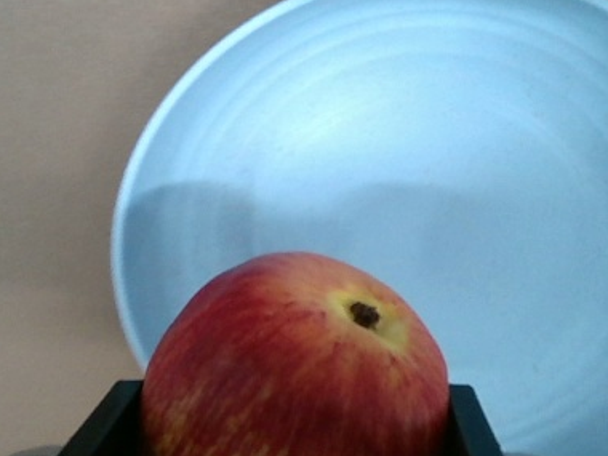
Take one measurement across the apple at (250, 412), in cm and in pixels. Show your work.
Real span ≈ 6.8 cm
Edges: (141, 412), (448, 412)
Span in the image = 448 − 141 = 307 px
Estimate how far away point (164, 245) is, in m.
0.203
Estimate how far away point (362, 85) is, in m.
0.185
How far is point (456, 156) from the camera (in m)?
0.195
